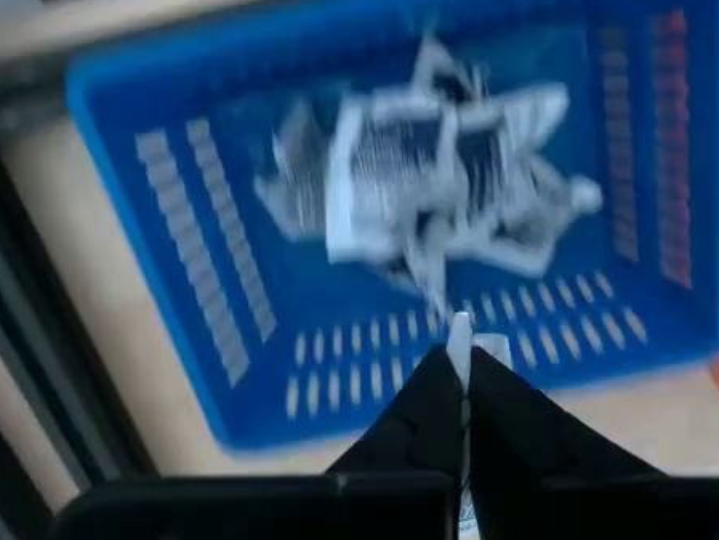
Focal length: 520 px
Work out how far pixel (2,145) is from the camera's viewpoint. Report lengths in meters. Leave out the unit.
0.175
The blue bin near (210,300) — depth? Report lengths in meters. Leave out the unit.
0.153
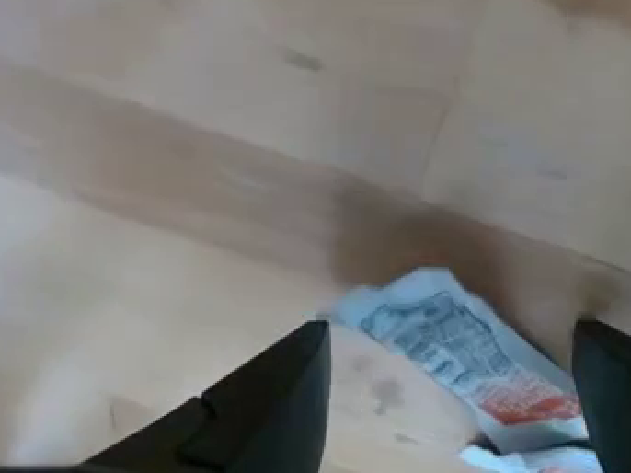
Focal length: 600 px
Work out how far the white packet near (449,350) is from the camera's viewpoint. Report lengths in meters. Leave out the unit.
0.113
Pixel (251,370) — depth? Report lengths in meters. Leave out the unit.
0.085
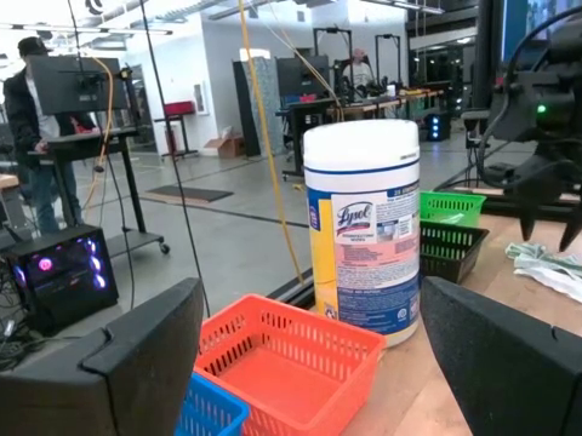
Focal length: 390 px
Work out how far the orange bin near (289,351) is from the camera's viewpoint. Report lengths in meters. Leave out the unit.
0.377
Pixel (249,416) — depth? Report lengths in meters. Leave out the unit.
0.268
